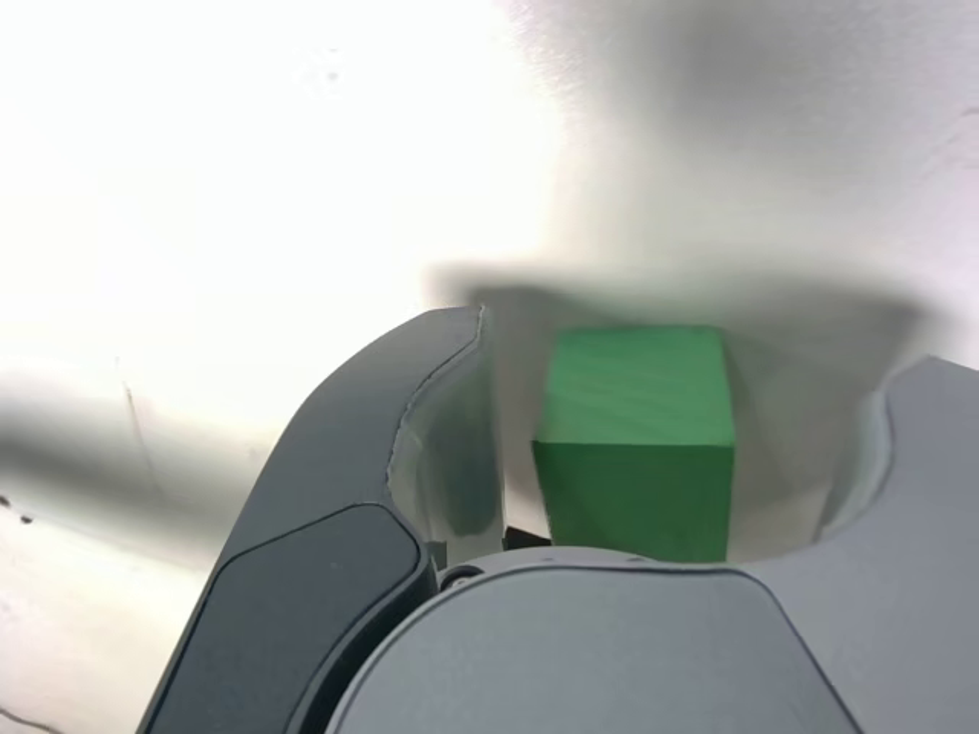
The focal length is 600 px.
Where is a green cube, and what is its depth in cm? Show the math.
Pixel: (634, 444)
Endpoints: (534, 444), (733, 444)
Apparent size = 733 − 534 = 199 px
Physical size ≈ 3.8 cm
Depth = focal length × physical size ÷ apparent size = 600 × 3.8 ÷ 199 = 11.5 cm
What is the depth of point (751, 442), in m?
0.160
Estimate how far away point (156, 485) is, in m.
0.241
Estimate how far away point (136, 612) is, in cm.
33.1
